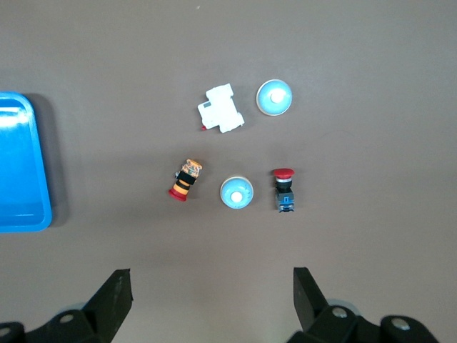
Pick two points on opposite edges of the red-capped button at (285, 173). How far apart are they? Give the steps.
Real span ≈ 3.7 cm
Opposite edges: (273, 173), (294, 173)
Apparent span = 294 - 273 = 21 px
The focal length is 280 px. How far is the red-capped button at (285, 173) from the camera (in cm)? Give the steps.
Distance = focal length × real span / apparent span = 280 × 3.7 / 21 = 49.3 cm
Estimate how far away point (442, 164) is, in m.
0.53
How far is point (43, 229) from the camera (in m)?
0.57
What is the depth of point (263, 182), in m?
0.54
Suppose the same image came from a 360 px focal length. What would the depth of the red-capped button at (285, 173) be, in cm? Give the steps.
Distance = focal length × real span / apparent span = 360 × 3.7 / 21 = 63.4 cm
